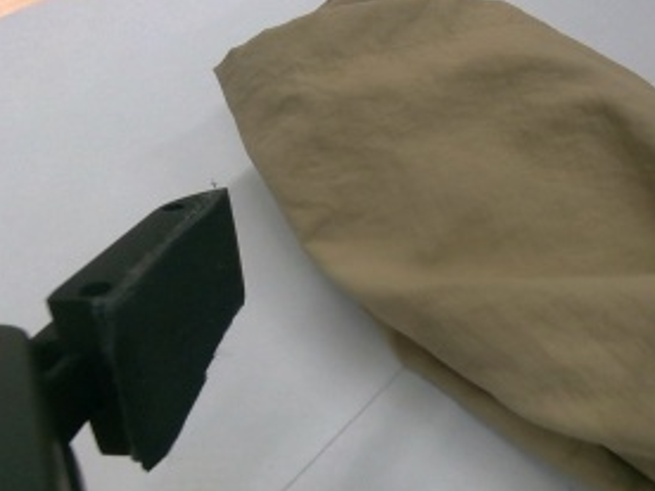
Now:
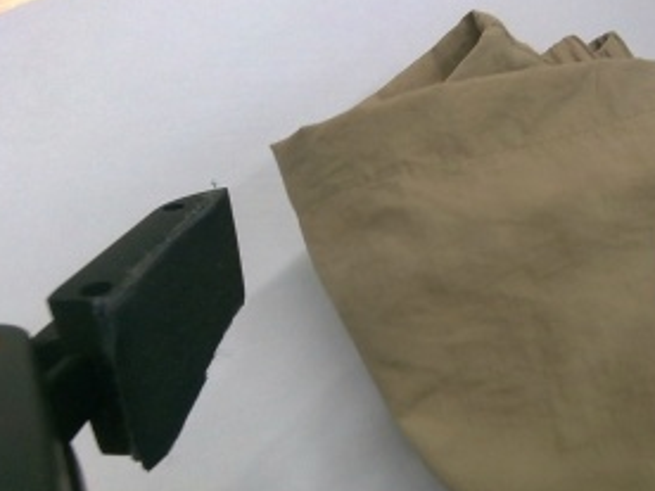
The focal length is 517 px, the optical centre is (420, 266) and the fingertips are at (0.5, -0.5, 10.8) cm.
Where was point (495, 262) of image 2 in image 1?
[365, 126]
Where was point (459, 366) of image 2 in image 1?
[344, 201]
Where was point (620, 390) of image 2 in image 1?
[461, 216]
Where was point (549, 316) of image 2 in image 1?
[404, 163]
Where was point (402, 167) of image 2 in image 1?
[296, 67]
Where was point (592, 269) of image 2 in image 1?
[433, 131]
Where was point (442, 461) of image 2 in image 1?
[336, 268]
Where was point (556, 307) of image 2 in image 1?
[409, 156]
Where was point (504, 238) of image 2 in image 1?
[367, 109]
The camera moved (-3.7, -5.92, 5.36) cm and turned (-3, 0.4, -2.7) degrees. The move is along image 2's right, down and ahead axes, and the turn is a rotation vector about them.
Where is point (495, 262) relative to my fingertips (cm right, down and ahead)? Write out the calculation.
In image 1: (365, 126)
Lens distortion: small
Corrected for the turn = (365, 126) rotated by (3, -0.4, 2.7) degrees = (368, 94)
Shift in y = 94 − 262 = -168 px
Pixels from centre = 94 − 266 = -172 px
Depth = (focal length × move down − pixels from centre × move ahead) / shift = (517 × (-5.92) − (-172) × 5.36) / (-168) = (-3060.64 − (-921.92)) / (-168) = -2138.72 / (-168) = 12.7 cm
Right of the camera = (x − centre x) × depth / focal length = (495 − 420) × 12.7 / 517 = 1.8 cm
Down from the camera = (y − centre y) × depth / focal length = (262 − 266) × 12.7 / 517 = -0.1 cm
Offset = (right, down, depth) − fingertips = (1.8, -0.1, 12.7) − (0.5, -0.5, 10.8) = (1.3, 0.4, 1.9) cm
Between the fingers? no
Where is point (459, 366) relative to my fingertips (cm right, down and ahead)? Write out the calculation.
In image 1: (344, 201)
Lens distortion: small
Corrected for the turn = (344, 201) rotated by (3, -0.4, 2.7) degrees = (343, 170)
Shift in y = 170 − 366 = -196 px
Pixels from centre = 170 − 266 = -96 px
Depth = (focal length × move down − pixels from centre × move ahead) / shift = (517 × (-5.92) − (-96) × 5.36) / (-196) = (-3060.64 − (-514.56)) / (-196) = -2546.08 / (-196) = 13.0 cm
Right of the camera = (x − centre x) × depth / focal length = (459 − 420) × 13.0 / 517 = 1.0 cm
Down from the camera = (y − centre y) × depth / focal length = (366 − 266) × 13.0 / 517 = 2.5 cm
Offset = (right, down, depth) − fingertips = (1.0, 2.5, 13.0) − (0.5, -0.5, 10.8) = (0.5, 3.0, 2.2) cm
Between the fingers? no
